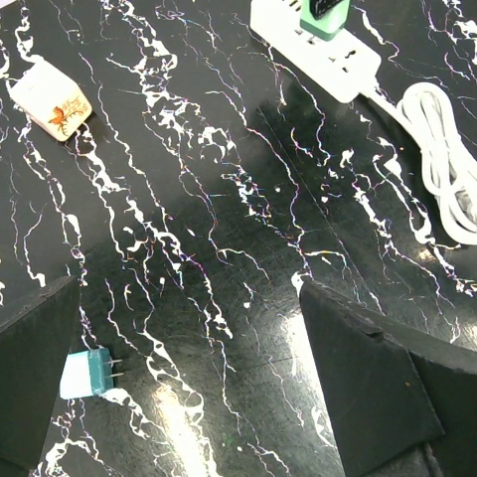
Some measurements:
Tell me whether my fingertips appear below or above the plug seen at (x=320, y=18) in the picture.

below

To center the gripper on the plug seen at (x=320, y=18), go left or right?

right

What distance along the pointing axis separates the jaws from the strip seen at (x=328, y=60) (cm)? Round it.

33 cm

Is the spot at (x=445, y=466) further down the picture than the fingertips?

yes

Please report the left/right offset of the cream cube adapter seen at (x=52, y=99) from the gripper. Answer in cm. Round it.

left: 15 cm

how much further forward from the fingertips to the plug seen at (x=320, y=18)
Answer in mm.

323 mm

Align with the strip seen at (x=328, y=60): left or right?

right

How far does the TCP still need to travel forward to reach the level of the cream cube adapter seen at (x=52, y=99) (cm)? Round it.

30 cm

